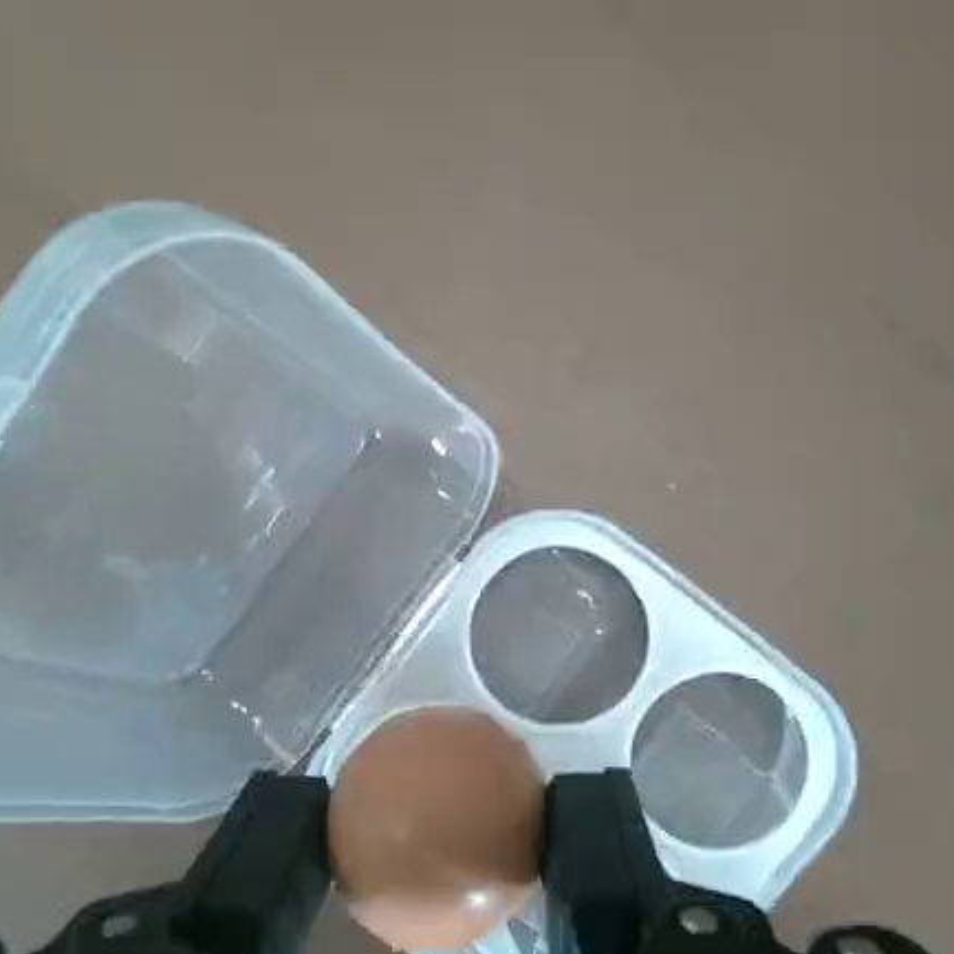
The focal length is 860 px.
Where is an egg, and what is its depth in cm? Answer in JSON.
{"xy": [437, 798], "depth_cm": 12.7}
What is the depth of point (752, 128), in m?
0.219
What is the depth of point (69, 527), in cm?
14.7
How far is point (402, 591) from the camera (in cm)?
19.1
